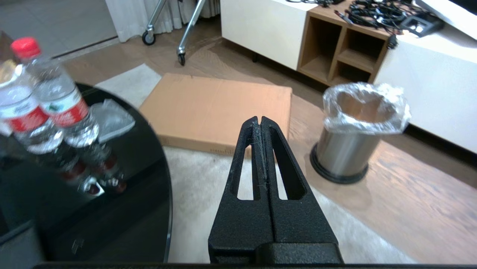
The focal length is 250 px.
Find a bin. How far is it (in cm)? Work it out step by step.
Location: (346, 150)
Endpoints: (349, 183), (372, 84)
Size in the image = √((372 - 349)² + (183 - 84)²) = 102 px
True size ≈ 37.4 cm
Distance = focal length · true size / size in the image = 250 · 37.4 / 102 = 91.7 cm
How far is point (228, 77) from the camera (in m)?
1.51
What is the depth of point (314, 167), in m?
1.00
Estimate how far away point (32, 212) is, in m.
0.39
